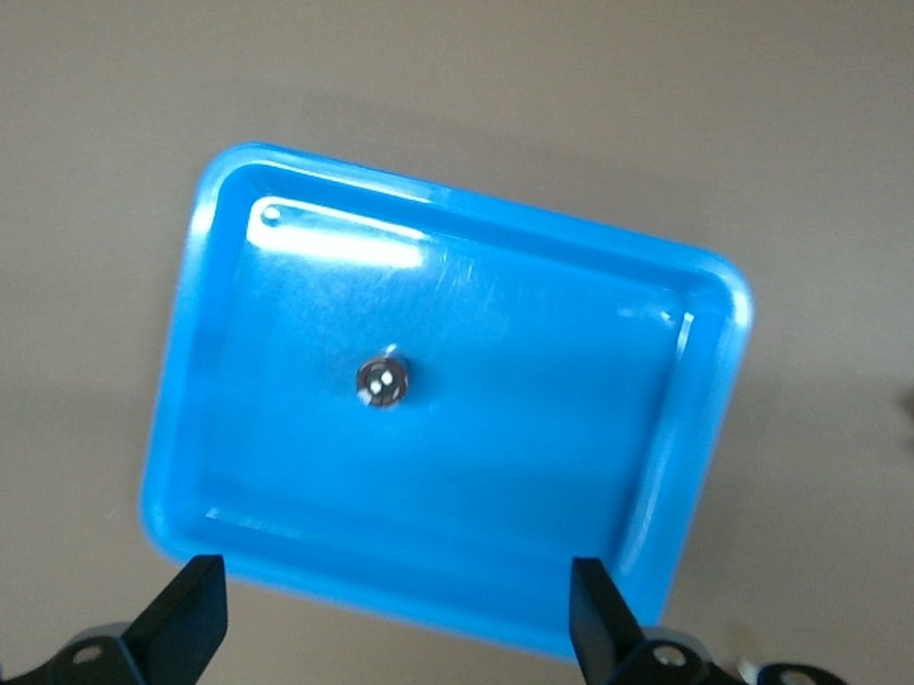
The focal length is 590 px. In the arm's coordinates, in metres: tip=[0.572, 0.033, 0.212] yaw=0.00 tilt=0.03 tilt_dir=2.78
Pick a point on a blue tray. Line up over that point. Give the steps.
Blue tray: at (566, 348)
Where the gripper would land: (428, 438)
Gap right in the picture: about 0.088 m
Gap up in the picture: about 0.057 m
Picture right, in the arm's axes = (cos(yaw), sin(yaw)) = (cos(0.00), sin(0.00)) = (1.000, 0.000)
Picture up, in the arm's axes = (-sin(yaw), cos(yaw)) = (0.000, 1.000)
Move = gap right * picture right + gap up * picture up = 0.088 * (1.000, 0.000) + 0.057 * (0.000, 1.000) = (0.088, 0.057) m
New position = tip + move = (0.572, 0.033) + (0.088, 0.057) = (0.660, 0.090) m
Distance to move = sqrt(0.088^2 + 0.057^2) = 0.105 m
Lined up before moving (within 0.02 m)? 0.105 >= 0.02, so no
